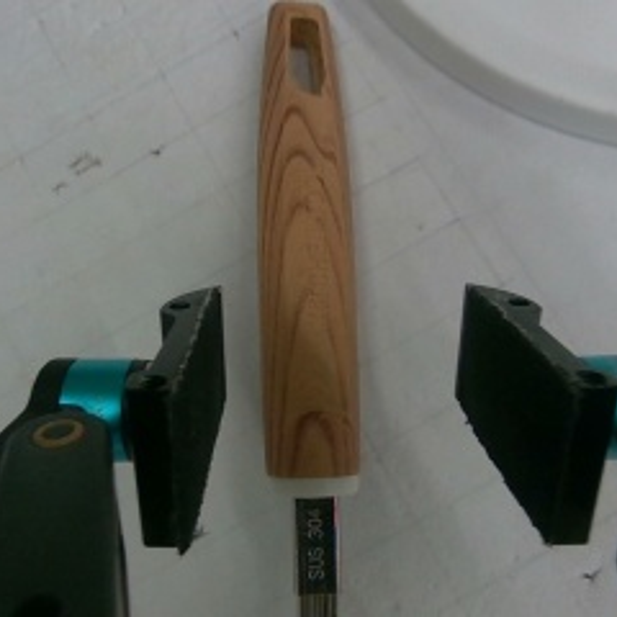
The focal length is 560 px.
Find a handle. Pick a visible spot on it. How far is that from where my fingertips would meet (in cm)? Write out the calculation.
Where the fingertips would meet: pixel (328, 350), depth ≈ 11.2 cm
Handle: pixel (307, 232), depth ≈ 12.4 cm
Ahead = object depth - fingertip depth = 12.4 - 11.2 = 1.2 cm
Right of the fingertips ≈ -0.4 cm
Down from the fingertips ≈ -2.5 cm
Straight-line distance = √(ahead² + right² + down²) = √(1.2² + (-0.4)² + (-2.5)²) = 2.8 cm
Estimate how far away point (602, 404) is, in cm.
6.7
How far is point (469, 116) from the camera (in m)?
0.142
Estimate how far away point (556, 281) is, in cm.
13.5
